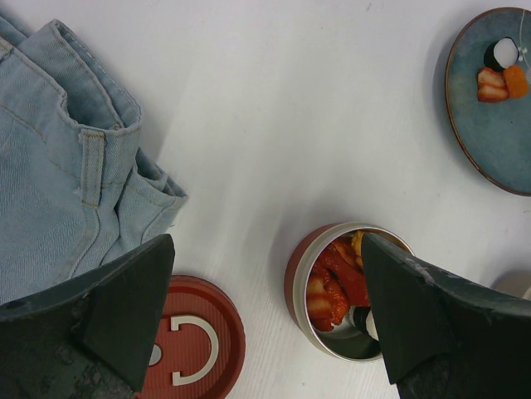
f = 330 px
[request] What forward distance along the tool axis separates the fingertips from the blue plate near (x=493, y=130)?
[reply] Moving straight along its axis, the tool tip reaches the level of the blue plate near (x=493, y=130) after 20.8 cm.
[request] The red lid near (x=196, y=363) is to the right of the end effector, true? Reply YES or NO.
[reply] NO.
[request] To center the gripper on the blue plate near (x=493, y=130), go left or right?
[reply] To reach the blue plate near (x=493, y=130), the hand has to go right.
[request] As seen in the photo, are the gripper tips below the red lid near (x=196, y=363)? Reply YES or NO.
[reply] NO.
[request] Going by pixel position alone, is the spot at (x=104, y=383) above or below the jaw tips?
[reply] In the image, the spot at (x=104, y=383) is below the jaw tips.
